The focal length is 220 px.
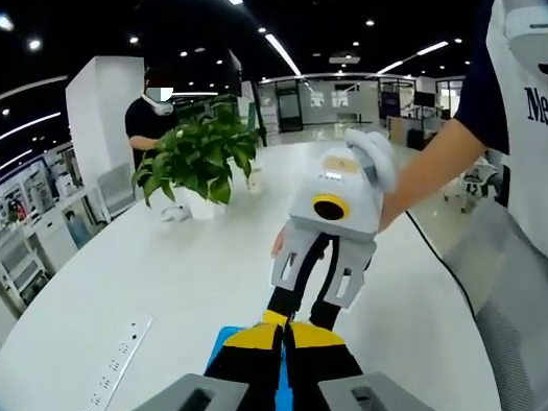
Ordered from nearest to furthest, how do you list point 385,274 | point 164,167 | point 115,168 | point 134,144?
point 385,274 < point 164,167 < point 134,144 < point 115,168

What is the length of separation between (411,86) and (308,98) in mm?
3064

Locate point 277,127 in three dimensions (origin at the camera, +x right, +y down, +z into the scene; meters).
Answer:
(0.077, -2.202, 5.952)

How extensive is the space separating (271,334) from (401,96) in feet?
22.088

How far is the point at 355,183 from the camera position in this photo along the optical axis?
0.143 m

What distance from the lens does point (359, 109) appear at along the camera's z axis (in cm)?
538.1

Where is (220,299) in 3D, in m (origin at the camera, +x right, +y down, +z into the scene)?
(-0.099, 0.171, 0.368)

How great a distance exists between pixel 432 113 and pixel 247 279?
18.722 ft

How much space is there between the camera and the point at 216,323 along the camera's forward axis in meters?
0.318

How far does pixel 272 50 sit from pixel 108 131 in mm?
3869

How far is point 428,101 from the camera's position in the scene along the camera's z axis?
3700 millimetres

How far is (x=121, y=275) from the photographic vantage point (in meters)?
0.460

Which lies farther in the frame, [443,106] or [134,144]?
[443,106]

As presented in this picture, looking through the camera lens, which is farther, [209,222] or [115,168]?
[115,168]

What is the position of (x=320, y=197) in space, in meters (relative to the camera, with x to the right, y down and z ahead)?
(0.032, -0.006, 0.150)

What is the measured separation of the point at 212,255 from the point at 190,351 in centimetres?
25.9

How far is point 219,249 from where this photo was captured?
52.1 centimetres

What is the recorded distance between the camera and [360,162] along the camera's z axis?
155mm

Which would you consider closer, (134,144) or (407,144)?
(134,144)

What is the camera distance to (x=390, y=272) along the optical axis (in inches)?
14.25

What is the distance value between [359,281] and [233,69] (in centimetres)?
180.5

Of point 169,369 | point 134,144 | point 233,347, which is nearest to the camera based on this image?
point 233,347

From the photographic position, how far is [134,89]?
8.105 feet
